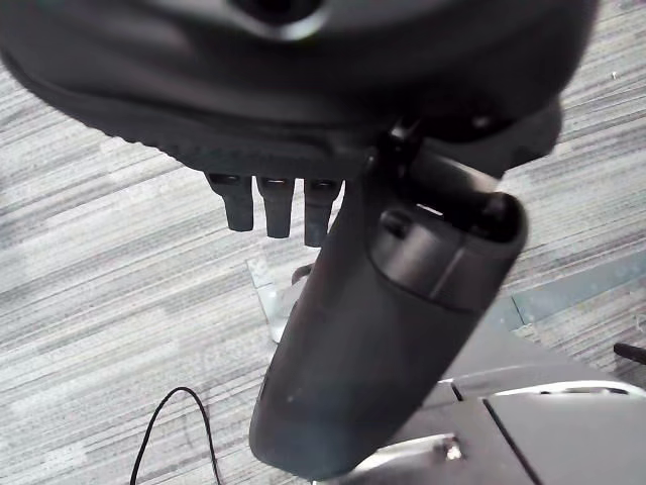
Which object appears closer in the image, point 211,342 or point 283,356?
point 283,356

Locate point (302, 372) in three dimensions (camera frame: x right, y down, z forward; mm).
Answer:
(-6, 35, 88)

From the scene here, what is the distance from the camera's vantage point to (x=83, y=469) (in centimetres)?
54.9

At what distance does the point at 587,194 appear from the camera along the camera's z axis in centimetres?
62.6

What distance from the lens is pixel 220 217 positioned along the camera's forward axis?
594 mm

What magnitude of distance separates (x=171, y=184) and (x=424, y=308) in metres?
0.643

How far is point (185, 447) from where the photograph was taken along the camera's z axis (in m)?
0.557

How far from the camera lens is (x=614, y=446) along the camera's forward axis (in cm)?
8.1

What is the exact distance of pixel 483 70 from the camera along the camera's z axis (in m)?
0.042

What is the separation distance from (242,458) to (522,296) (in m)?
0.614

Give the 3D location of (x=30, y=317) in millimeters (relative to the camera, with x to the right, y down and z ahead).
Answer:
(-556, 125, 570)

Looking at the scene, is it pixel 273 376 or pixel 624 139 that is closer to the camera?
pixel 273 376

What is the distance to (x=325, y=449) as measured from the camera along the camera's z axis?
0.316 feet

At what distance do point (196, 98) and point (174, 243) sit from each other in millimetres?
607

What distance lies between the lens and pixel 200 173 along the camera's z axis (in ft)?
1.975

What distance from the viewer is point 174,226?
0.591 m

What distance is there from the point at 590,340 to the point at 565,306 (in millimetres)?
82

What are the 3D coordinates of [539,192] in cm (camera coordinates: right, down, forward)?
(43.9, -12.1, 62.1)

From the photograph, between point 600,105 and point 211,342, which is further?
point 600,105

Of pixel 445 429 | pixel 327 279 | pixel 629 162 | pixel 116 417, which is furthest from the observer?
pixel 629 162

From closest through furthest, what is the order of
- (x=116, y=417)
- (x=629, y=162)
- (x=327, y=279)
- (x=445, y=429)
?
(x=327, y=279) < (x=445, y=429) < (x=116, y=417) < (x=629, y=162)

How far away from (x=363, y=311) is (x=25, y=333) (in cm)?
77.3

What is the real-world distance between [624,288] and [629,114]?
0.377 m
